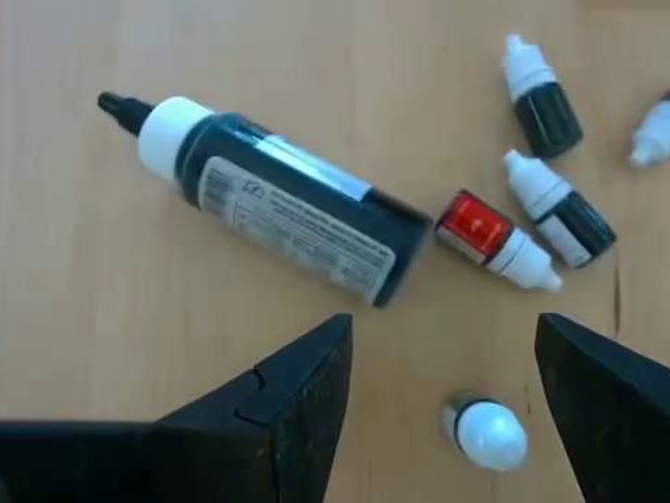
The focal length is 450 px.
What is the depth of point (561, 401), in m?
0.090
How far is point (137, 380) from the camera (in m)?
0.153
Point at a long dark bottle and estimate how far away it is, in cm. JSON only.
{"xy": [275, 196], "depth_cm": 13.7}
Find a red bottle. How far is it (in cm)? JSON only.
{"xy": [490, 234], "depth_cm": 15.6}
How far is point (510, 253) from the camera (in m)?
0.158
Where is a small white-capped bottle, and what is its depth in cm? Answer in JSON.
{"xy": [489, 433], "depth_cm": 14.3}
